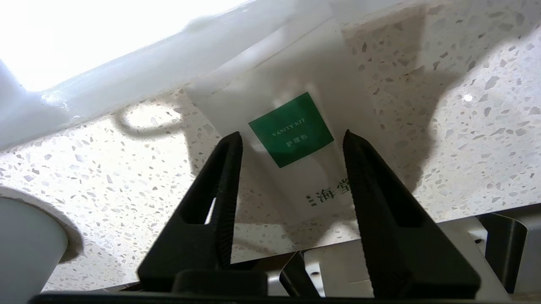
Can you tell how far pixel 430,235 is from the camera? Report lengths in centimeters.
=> 8.1
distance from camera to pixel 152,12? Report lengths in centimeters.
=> 10.1
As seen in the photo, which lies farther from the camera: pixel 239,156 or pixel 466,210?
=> pixel 466,210
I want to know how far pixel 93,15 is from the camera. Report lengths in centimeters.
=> 10.2
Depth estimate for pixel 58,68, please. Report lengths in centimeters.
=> 11.3
